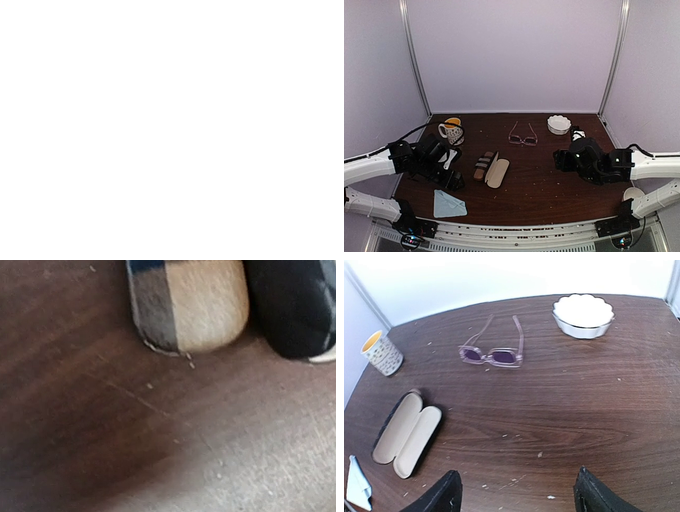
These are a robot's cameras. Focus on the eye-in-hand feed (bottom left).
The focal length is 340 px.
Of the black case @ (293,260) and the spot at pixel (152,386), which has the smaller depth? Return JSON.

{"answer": "black case @ (293,260)"}

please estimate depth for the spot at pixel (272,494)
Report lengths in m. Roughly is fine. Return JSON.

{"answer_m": 0.19}

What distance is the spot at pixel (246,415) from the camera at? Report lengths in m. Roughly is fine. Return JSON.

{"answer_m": 0.20}

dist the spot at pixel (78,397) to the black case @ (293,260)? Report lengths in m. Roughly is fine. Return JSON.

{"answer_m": 0.13}

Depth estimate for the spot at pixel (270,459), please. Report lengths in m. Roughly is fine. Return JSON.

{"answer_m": 0.20}

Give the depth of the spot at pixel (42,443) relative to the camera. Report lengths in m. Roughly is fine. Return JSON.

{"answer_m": 0.19}

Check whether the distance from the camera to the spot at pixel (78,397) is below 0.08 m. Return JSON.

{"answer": false}

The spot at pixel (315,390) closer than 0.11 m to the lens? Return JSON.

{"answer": false}

